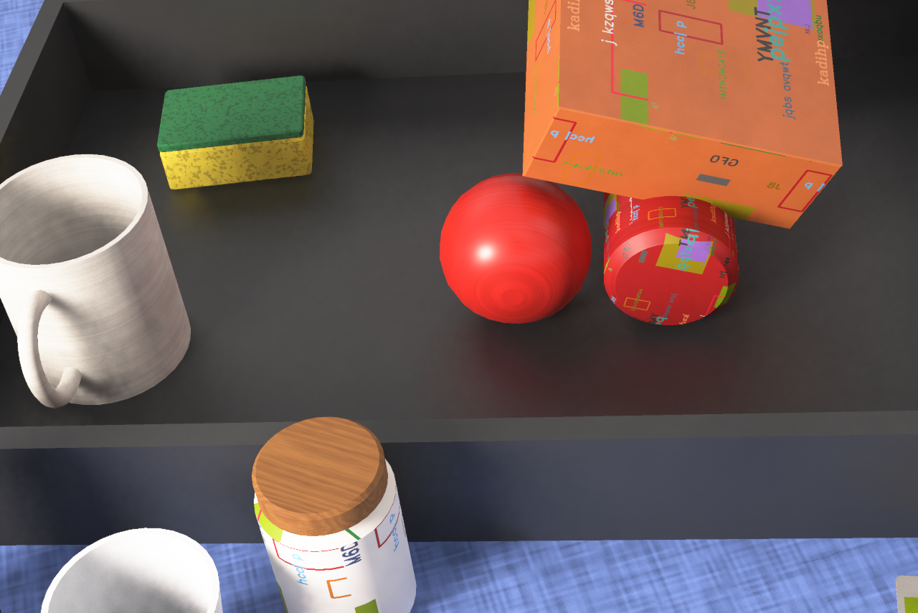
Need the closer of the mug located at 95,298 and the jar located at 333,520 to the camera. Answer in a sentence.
The jar is in front.
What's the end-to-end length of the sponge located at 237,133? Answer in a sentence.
It's 0.097 metres long.
